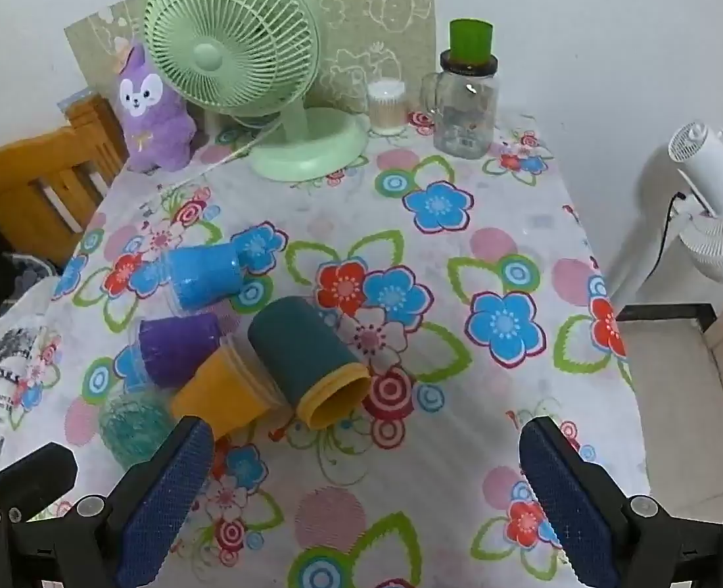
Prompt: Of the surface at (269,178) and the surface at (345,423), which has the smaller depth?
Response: The surface at (345,423).

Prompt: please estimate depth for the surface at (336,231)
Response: 46.8 centimetres.

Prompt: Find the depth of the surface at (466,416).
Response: 32.8 centimetres.

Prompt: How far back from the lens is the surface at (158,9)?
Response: 29.8 centimetres.

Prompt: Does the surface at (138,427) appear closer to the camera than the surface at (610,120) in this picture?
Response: Yep.

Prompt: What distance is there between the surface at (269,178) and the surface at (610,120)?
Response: 59.9 centimetres.

